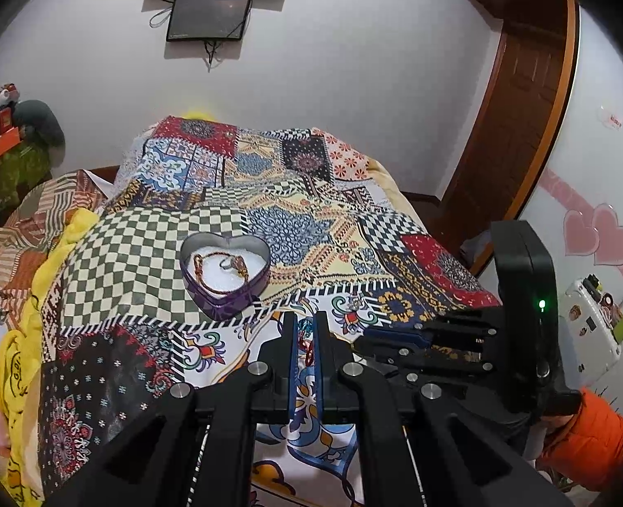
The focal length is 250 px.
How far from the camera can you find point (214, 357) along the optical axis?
0.618 ft

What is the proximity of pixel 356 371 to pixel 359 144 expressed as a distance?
1.762 metres

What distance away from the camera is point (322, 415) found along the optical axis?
66mm

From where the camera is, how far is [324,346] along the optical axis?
0.094 meters

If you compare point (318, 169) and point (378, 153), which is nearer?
point (318, 169)

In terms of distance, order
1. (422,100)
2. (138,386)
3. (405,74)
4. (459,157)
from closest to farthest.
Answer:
(138,386) < (405,74) < (422,100) < (459,157)

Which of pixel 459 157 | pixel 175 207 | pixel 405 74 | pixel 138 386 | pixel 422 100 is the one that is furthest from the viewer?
pixel 459 157

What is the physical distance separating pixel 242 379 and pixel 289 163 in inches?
28.04

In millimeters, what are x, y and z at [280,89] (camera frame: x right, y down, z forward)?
(-171, -932, 1209)

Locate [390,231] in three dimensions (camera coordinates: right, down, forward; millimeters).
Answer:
(138, -39, 426)

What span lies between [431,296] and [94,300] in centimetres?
40.9

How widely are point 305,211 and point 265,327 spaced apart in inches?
9.37

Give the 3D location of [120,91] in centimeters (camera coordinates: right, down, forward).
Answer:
(-103.2, -88.5, 85.3)

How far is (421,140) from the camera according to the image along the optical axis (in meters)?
1.723

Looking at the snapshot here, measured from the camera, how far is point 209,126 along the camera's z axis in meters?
0.661

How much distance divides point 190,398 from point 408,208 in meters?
0.702

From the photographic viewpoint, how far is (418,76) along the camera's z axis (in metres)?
1.326

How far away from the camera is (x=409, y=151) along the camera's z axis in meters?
1.767

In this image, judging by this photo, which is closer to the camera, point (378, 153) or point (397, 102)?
point (397, 102)

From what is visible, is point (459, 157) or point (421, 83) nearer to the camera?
point (421, 83)

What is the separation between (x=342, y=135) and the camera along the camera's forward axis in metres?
1.537

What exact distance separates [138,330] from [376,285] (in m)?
0.252

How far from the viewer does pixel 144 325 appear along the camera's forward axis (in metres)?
0.187
